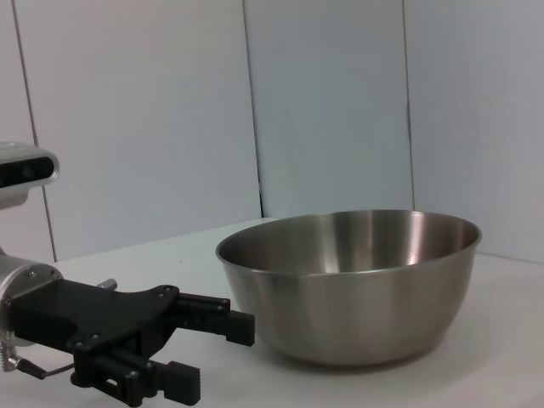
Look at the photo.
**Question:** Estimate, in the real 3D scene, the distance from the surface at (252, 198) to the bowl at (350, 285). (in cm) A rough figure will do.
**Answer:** 72

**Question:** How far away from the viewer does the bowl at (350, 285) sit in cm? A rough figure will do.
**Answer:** 35

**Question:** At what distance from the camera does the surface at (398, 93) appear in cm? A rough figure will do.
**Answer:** 73

